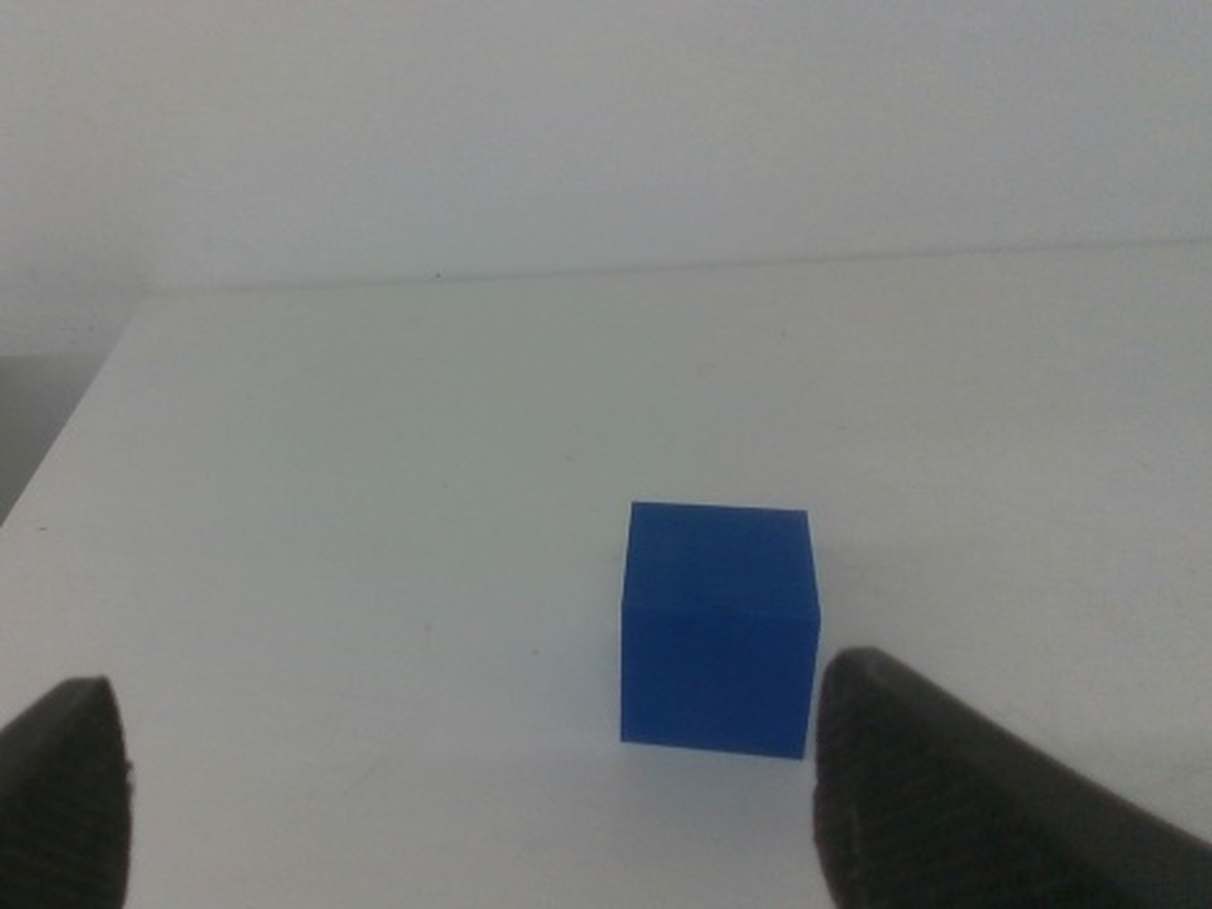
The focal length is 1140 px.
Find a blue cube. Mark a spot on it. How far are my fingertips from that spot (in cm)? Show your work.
Where the fingertips would meet: at (482, 752), depth ≈ 11.9 cm
Blue cube: at (723, 602), depth ≈ 30.3 cm
Forward = object depth − fingertip depth = 30.3 − 11.9 = 18.4 cm
Right of the fingertips ≈ 7.0 cm
Down from the fingertips ≈ 0.8 cm
Straight-line distance = √(forward² + right² + down²) = √(18.4² + 7.0² + 0.8²) = 19.7 cm
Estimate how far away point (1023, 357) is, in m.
0.512
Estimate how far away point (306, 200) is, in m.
0.616
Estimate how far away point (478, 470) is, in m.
0.470
